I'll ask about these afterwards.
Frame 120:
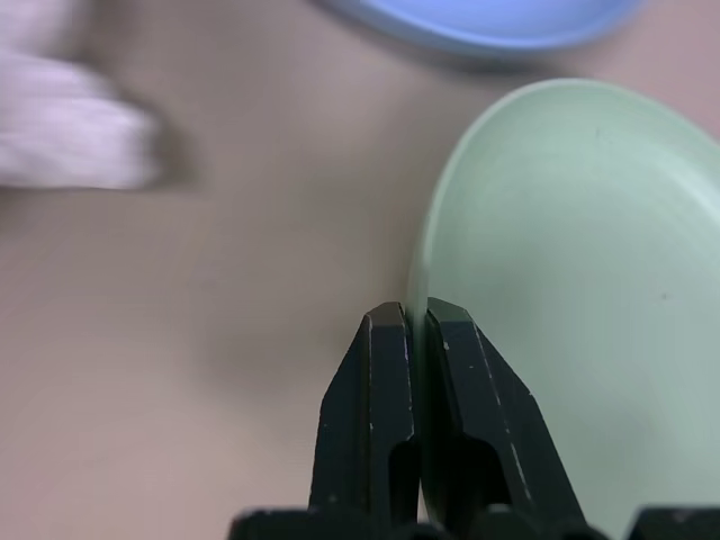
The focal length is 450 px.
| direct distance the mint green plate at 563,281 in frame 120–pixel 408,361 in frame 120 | 9.1 cm |
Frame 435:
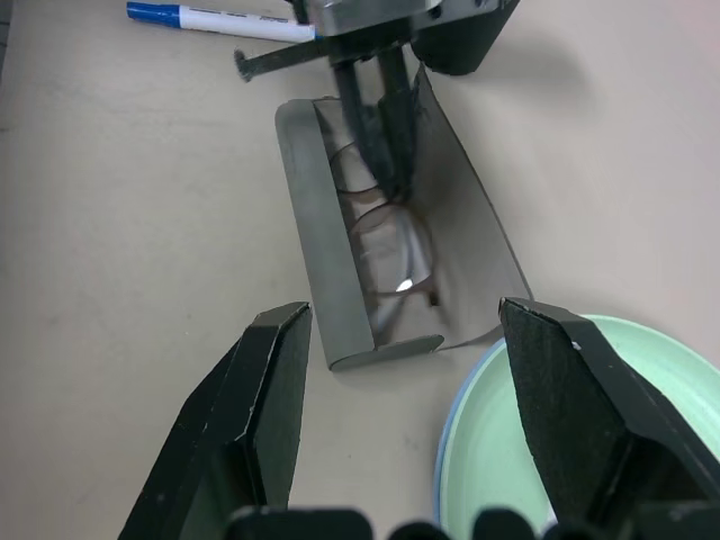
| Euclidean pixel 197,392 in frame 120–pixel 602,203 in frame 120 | 14.8 cm |
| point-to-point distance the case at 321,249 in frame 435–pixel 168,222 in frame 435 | 8.1 cm |
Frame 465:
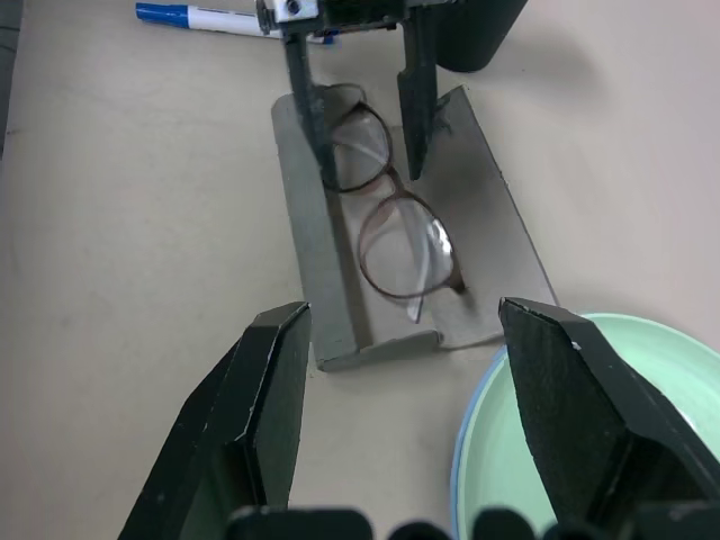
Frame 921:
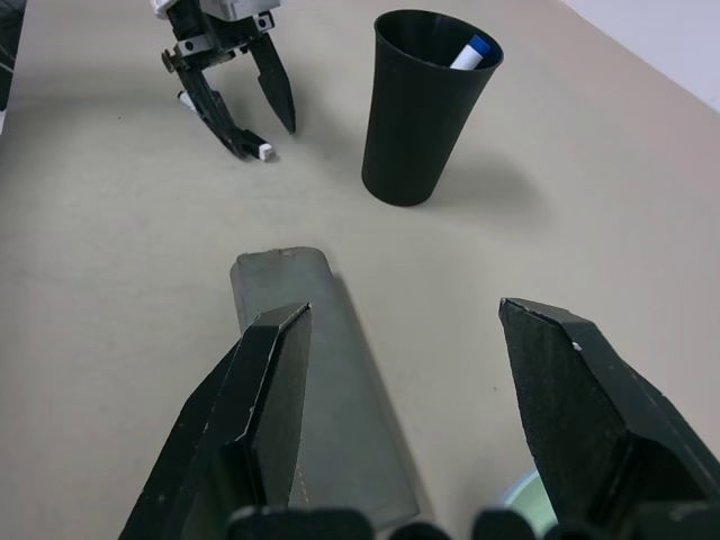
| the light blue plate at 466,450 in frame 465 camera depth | 19.2 cm |
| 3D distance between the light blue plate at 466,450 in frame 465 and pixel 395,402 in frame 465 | 3.9 cm |
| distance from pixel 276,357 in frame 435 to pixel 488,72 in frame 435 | 32.7 cm |
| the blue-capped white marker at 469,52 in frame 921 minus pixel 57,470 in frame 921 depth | 8.2 cm |
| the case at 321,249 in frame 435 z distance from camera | 23.2 cm |
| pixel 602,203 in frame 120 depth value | 15.7 cm |
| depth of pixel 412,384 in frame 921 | 23.8 cm |
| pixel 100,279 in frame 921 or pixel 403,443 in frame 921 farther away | pixel 100,279 in frame 921 |
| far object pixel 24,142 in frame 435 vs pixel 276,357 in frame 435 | pixel 24,142 in frame 435 |
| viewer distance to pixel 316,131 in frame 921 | 37.2 cm |
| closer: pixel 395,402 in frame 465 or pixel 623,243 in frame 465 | pixel 395,402 in frame 465 |
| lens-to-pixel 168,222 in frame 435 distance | 23.0 cm |
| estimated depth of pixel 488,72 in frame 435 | 33.2 cm |
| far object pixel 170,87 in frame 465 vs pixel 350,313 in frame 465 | pixel 170,87 in frame 465 |
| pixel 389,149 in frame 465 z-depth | 24.8 cm |
